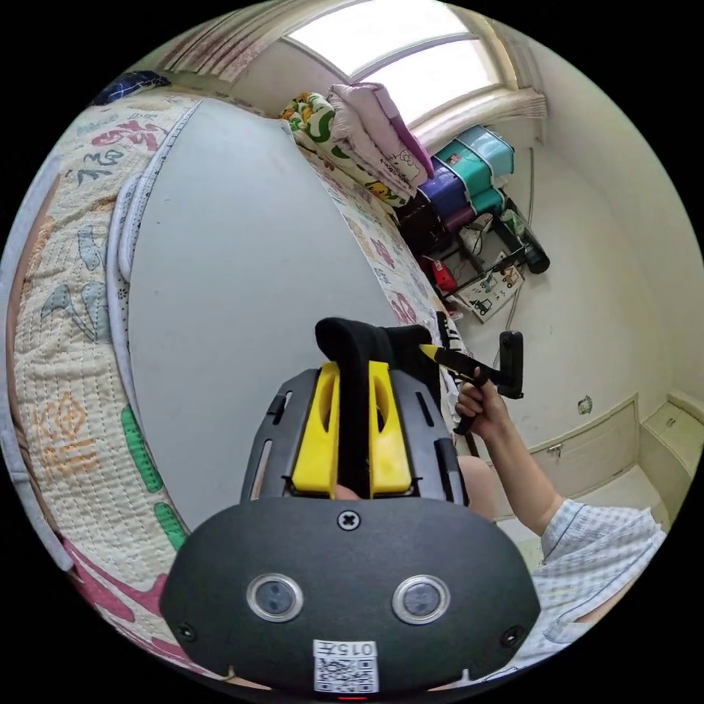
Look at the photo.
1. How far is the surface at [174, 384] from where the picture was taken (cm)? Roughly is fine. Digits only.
11
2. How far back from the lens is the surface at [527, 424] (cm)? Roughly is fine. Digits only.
171
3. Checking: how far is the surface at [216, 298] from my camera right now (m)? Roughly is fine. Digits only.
0.16
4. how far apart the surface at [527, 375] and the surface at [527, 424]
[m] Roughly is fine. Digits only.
0.55
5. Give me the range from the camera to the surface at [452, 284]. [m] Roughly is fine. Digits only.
1.80
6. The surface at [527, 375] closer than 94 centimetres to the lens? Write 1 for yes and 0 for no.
0
